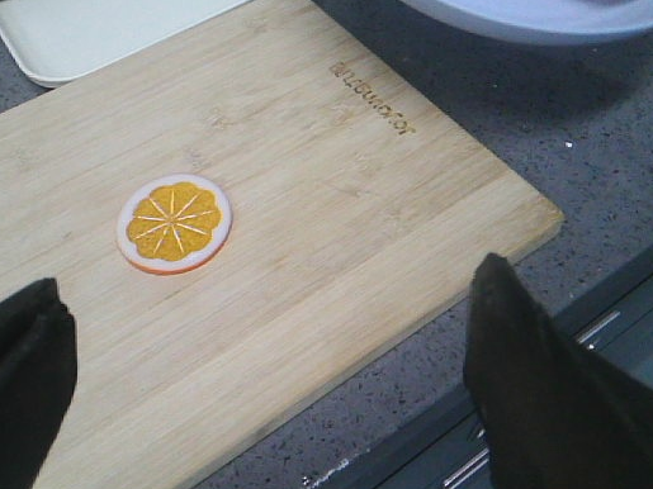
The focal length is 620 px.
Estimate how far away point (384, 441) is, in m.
0.259
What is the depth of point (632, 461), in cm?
6.9
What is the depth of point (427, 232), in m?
0.297
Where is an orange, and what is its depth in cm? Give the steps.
Pixel: (175, 219)
Endpoints: (118, 238), (230, 210)
Apparent size = sqrt((230 - 118)**2 + (238 - 210)**2) = 115 px
Actual size ~ 5.6 cm
Depth = focal length * actual size / apparent size = 620 * 5.6 / 115 = 30.2 cm
